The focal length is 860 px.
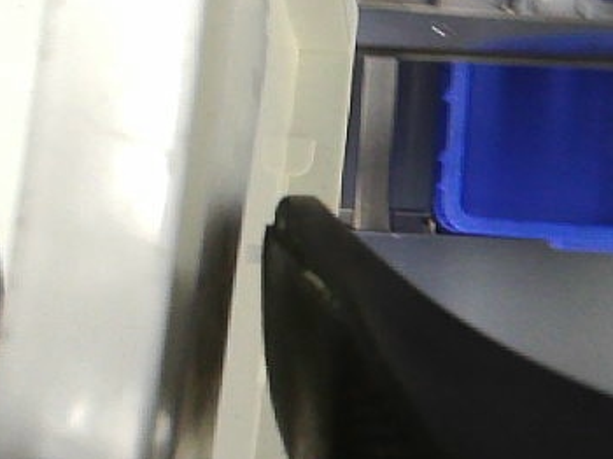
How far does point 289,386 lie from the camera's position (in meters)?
0.115

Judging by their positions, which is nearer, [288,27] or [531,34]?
[288,27]

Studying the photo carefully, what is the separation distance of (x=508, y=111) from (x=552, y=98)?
5.3cm

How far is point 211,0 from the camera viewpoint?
0.321ft

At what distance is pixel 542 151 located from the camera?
3.406ft

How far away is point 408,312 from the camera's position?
90 mm

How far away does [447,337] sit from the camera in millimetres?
85

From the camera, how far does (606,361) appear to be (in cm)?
93.6

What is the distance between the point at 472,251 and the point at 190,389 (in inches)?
33.57

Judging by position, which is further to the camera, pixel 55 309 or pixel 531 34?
pixel 531 34

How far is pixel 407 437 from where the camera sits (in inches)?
2.76

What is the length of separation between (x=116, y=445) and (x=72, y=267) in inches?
0.72

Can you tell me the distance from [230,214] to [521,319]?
91.8cm

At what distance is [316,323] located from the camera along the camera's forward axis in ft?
0.328

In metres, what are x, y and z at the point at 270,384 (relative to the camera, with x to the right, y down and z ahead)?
(-0.005, 0.023, 0.130)

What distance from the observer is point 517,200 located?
102.7 centimetres

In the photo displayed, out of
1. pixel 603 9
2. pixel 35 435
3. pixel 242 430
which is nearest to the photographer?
pixel 35 435

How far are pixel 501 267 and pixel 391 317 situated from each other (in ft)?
2.905

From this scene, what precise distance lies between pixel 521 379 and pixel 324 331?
0.027 metres

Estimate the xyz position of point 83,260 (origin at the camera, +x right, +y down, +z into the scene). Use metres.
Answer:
(-0.023, 0.003, 0.089)

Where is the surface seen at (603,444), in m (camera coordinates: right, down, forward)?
(0.021, 0.015, 0.062)

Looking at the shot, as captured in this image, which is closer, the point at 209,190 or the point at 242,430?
the point at 209,190

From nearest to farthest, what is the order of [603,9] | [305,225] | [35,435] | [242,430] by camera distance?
[35,435] < [305,225] < [242,430] < [603,9]
